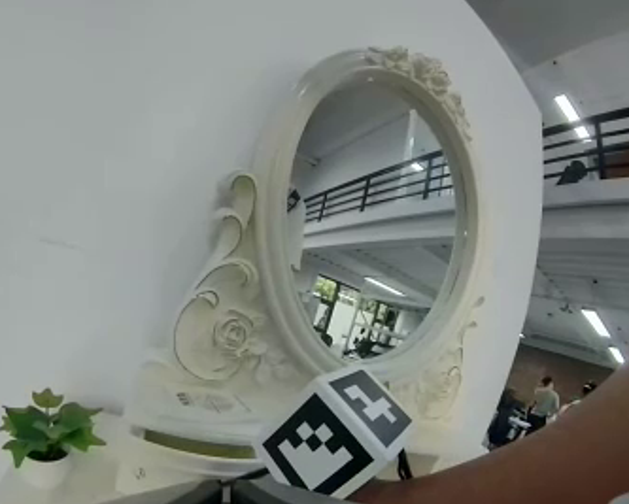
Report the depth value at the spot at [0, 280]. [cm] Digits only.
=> 29.3
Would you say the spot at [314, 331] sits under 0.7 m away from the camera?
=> Yes
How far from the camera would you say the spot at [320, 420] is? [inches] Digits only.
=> 5.7
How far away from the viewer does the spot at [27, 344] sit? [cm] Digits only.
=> 29.7
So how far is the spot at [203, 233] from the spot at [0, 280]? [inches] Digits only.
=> 14.3
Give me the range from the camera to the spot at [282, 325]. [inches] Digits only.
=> 16.6
